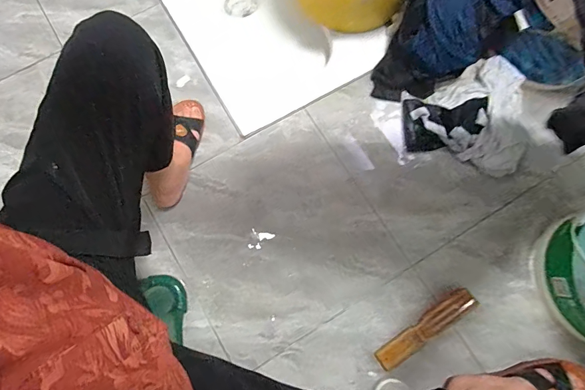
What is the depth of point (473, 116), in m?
0.781
